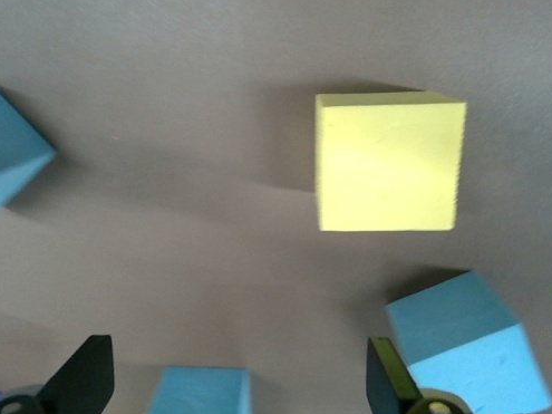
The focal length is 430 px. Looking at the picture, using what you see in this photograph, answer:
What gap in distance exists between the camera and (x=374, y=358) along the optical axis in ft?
0.460

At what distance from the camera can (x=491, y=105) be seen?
0.798ft

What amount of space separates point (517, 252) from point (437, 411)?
20.3 cm

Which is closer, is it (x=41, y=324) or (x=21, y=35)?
(x=21, y=35)

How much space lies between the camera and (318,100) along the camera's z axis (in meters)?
0.238

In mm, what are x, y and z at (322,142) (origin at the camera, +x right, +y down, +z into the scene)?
(21, -29, 195)

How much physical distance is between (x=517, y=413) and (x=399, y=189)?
0.149 meters

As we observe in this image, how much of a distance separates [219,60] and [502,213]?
19.3 cm

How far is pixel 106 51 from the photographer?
0.244 meters

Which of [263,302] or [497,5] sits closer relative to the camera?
[497,5]

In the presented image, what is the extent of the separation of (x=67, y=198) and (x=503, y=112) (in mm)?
270

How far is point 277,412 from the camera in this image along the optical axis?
32.9cm

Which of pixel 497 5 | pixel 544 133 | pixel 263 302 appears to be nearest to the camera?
pixel 497 5

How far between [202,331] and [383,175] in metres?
0.181

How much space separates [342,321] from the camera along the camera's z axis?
0.977 ft

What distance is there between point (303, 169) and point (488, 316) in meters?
0.132

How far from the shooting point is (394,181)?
0.654 feet

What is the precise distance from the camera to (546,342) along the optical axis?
0.295 m

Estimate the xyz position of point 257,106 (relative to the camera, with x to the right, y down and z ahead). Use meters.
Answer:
(-0.011, -0.058, 0.250)

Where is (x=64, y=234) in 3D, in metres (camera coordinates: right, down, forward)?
(-0.142, 0.019, 0.287)

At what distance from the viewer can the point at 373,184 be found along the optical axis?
0.658 feet

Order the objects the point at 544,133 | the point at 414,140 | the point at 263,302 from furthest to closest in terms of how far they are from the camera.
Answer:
the point at 263,302, the point at 544,133, the point at 414,140
